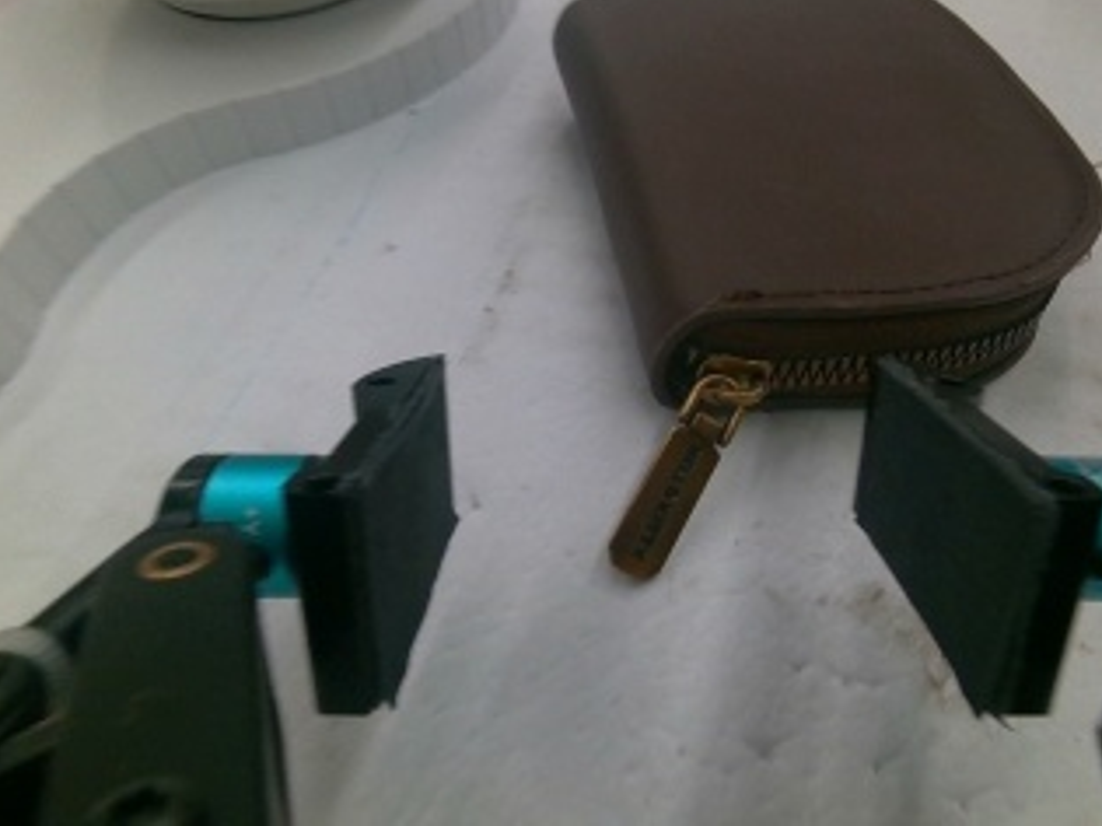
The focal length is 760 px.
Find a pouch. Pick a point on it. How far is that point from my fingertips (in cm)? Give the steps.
Where the fingertips would meet: at (656, 456), depth ≈ 11.4 cm
Pouch: at (851, 194), depth ≈ 13.1 cm
Ahead = object depth - fingertip depth = 13.1 - 11.4 = 1.7 cm
Right of the fingertips ≈ 3.5 cm
Down from the fingertips ≈ -4.4 cm
Distance = √(ahead² + right² + down²) = √(1.7² + 3.5² + (-4.4)²) = 5.9 cm
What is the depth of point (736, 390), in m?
0.121
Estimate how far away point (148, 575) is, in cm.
6.4
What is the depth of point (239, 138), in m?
0.181
